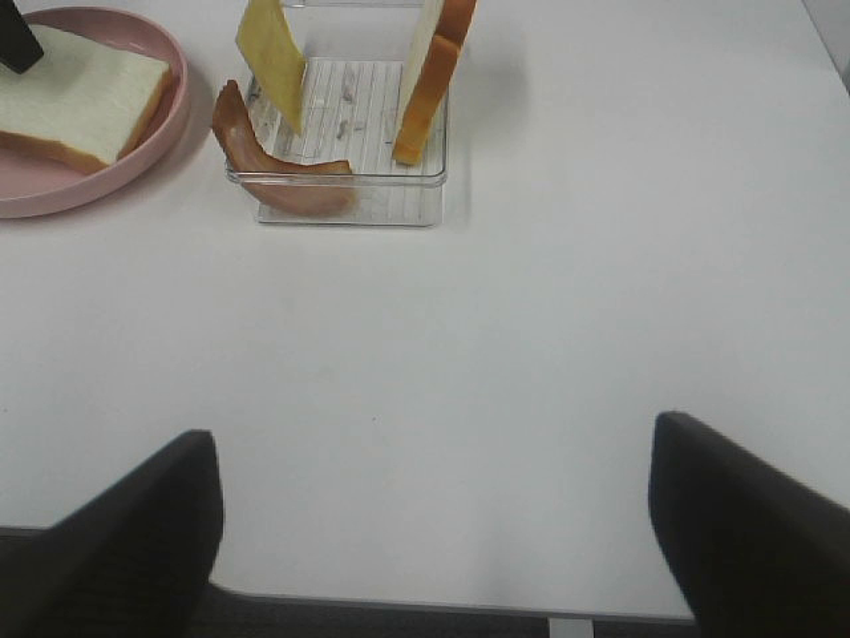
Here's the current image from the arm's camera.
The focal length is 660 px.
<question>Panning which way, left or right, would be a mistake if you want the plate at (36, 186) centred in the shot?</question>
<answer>right</answer>
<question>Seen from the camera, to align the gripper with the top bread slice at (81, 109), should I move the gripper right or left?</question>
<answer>left</answer>
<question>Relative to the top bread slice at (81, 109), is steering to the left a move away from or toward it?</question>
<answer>toward</answer>
